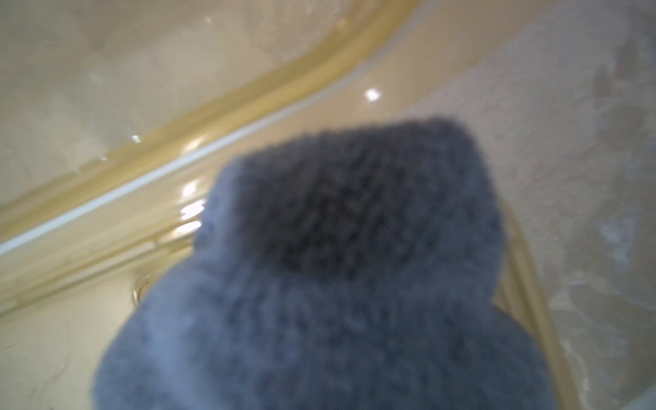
<question>Please tell me the depth of the spot at x=558, y=69 as seen from the camera. Answer in centimeters.</question>
<answer>8.6 centimeters</answer>
<question>Please tell me the depth of the spot at x=592, y=166 as seen from the camera. Answer in centimeters.</question>
<answer>9.0 centimeters</answer>
<question>Please tell me the depth of the spot at x=237, y=63 as seen from the camera. Answer in centimeters.</question>
<answer>9.1 centimeters</answer>
